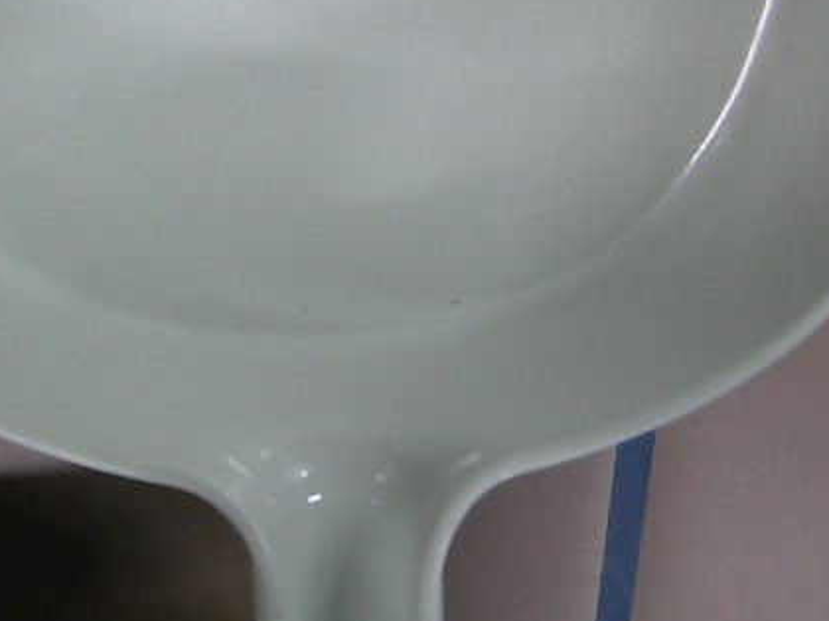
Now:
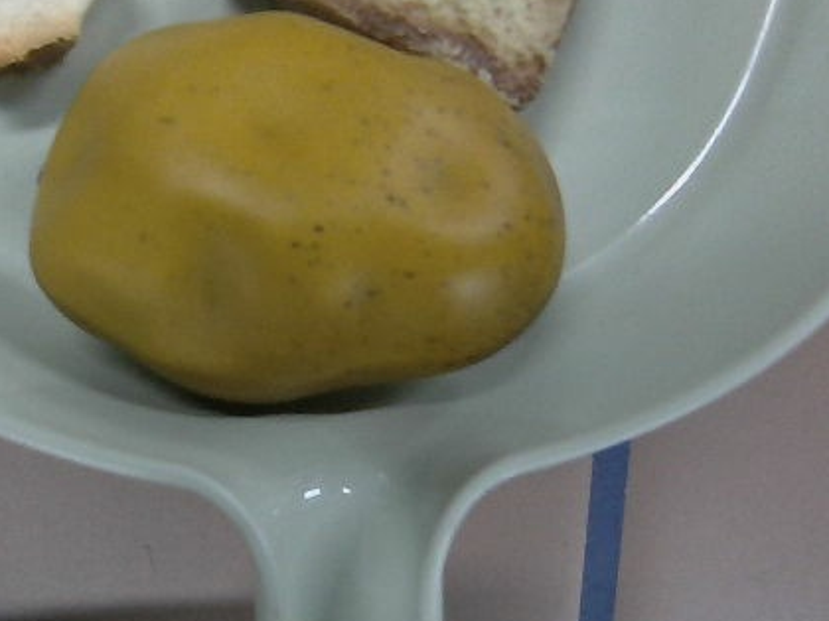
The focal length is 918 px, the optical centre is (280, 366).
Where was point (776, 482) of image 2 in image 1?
[826, 343]
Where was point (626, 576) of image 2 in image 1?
[662, 440]
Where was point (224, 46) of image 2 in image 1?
out of view
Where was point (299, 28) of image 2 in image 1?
out of view
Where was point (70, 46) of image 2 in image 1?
out of view
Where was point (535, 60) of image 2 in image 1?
out of view
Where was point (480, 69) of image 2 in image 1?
out of view
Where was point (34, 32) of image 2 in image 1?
out of view
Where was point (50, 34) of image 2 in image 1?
out of view
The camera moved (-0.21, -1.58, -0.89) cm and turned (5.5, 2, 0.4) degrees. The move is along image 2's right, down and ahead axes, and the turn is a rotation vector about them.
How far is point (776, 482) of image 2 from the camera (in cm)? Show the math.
Match in image 1: (826, 343)
Lens distortion: small
With the camera's turn undone = (826, 343) rotated by (-5.5, -2, -0.4) degrees = (785, 427)
Parallax in y = 427 - 482 = -55 px
Pixels from centre = 427 - 366 = 61 px
Depth = (focal length * move down - pixels from centre * move ahead) / parallax = (918 * (-1.58) - 61 * (-0.89)) / (-55) = (-1450.44 - (-54.29)) / (-55) = -1396.15 / (-55) = 25.4 cm
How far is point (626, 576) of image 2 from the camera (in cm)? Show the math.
Match in image 1: (662, 440)
Lens distortion: small
With the camera's turn undone = (662, 440) rotated by (-5.5, -2, -0.4) degrees = (630, 525)
Parallax in y = 525 - 576 = -51 px
Pixels from centre = 525 - 366 = 159 px
Depth = (focal length * move down - pixels from centre * move ahead) / parallax = (918 * (-1.58) - 159 * (-0.89)) / (-51) = (-1450.44 - (-141.51)) / (-51) = -1308.93 / (-51) = 25.7 cm
